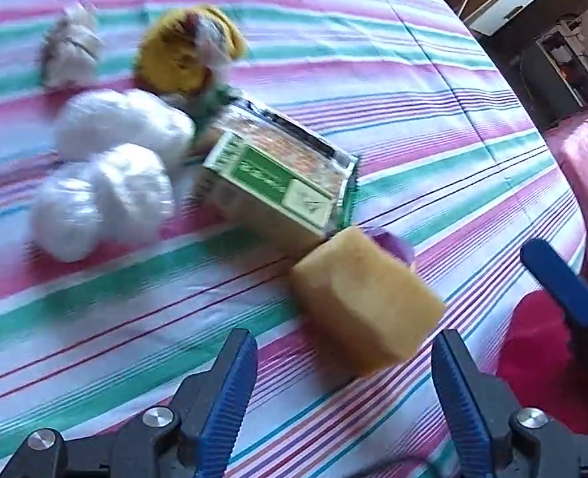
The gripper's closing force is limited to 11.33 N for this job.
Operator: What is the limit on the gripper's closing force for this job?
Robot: The closing force is limited to 11.33 N.
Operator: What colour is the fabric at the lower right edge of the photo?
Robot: Deep red
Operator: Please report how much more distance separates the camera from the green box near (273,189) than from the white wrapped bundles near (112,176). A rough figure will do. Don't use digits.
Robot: Two inches
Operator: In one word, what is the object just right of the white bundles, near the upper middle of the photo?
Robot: Box
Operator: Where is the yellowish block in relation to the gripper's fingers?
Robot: The yellowish block is between the gripper's fingers.
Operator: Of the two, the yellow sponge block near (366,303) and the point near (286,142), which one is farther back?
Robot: The point near (286,142)
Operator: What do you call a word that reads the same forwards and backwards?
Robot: A word that reads the same both ways is called a palindrome.
